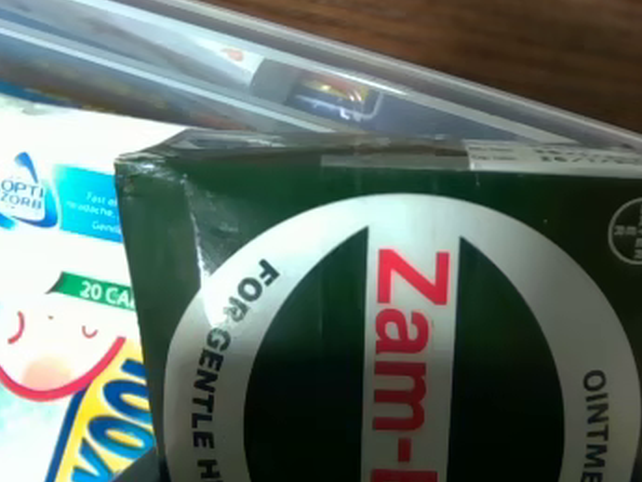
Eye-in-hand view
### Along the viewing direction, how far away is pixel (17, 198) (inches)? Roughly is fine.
Somewhere near 6 inches.

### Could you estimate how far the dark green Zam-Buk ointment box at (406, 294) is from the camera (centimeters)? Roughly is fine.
6 centimeters, roughly.

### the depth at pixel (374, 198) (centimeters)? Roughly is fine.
6 centimeters from the camera.

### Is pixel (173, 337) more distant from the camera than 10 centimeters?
No.

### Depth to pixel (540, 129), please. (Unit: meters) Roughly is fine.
It's roughly 0.18 meters from the lens.

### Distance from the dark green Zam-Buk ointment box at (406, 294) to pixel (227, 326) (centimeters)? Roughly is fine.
2 centimeters or so.

